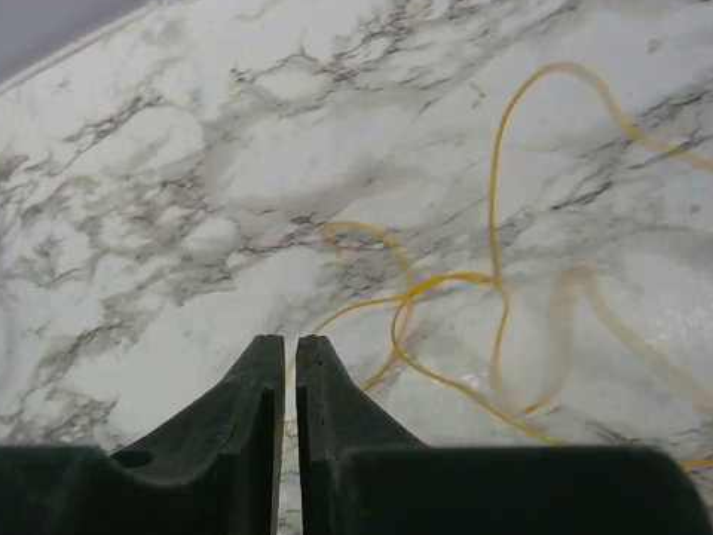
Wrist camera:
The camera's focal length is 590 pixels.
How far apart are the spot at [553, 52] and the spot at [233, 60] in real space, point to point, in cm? 20.8 cm
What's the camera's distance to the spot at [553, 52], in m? 0.318 m
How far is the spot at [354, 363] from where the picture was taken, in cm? 33.4 cm
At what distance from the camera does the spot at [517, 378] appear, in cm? 30.0 cm
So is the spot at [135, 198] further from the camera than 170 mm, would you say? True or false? true
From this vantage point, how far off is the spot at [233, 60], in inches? 15.7 in
